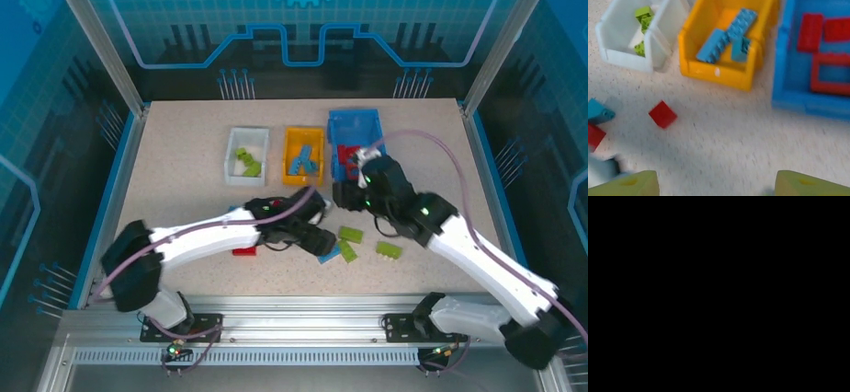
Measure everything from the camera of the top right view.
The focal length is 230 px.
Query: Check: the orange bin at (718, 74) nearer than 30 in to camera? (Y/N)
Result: Y.
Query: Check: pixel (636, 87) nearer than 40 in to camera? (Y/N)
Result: Y.
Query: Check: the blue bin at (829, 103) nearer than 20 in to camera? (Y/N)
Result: Y.
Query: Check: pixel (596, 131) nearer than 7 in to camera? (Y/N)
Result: N.
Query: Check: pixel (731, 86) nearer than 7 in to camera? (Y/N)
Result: N.
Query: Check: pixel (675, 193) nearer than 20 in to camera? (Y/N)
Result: Y.
